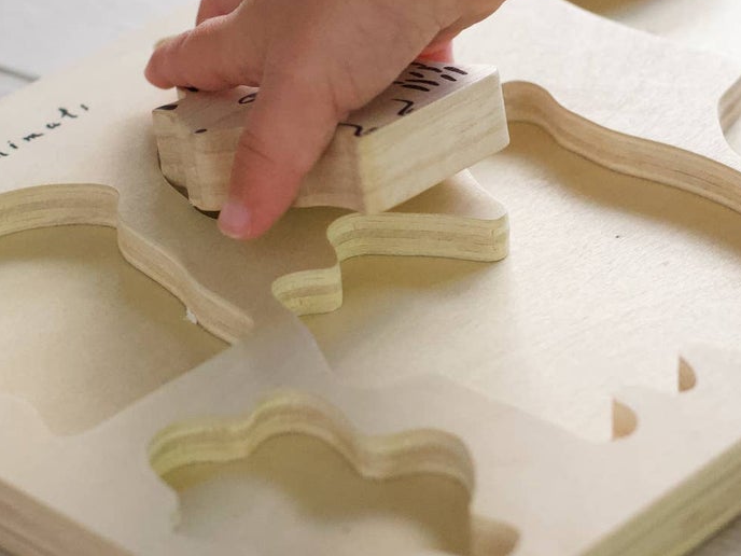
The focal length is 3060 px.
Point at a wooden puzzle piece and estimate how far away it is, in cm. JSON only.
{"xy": [361, 144], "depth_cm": 49.8}
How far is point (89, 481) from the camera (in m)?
0.452
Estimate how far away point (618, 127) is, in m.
0.536
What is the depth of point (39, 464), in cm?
45.5
